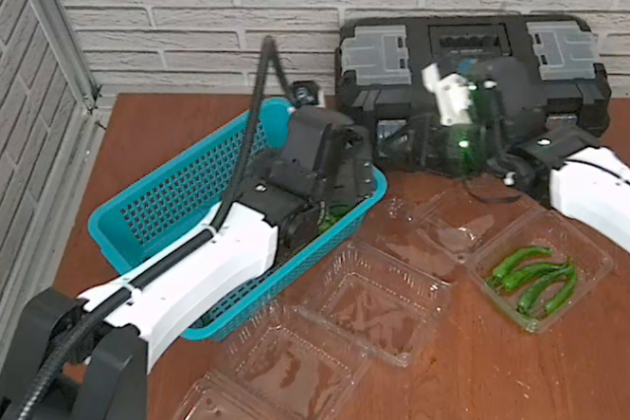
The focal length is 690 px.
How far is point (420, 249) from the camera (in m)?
1.025
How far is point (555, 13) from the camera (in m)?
1.156
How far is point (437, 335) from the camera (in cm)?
94.7
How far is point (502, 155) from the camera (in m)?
0.712
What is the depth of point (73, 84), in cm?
122.6
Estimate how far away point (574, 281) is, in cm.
98.2
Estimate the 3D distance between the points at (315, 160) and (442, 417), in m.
0.408
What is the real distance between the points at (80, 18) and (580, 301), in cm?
91.8
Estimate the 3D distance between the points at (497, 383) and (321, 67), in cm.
62.3
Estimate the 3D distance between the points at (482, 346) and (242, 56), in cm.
64.9
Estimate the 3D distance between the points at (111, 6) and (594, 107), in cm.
78.9
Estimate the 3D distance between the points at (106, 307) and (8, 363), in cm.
7.8
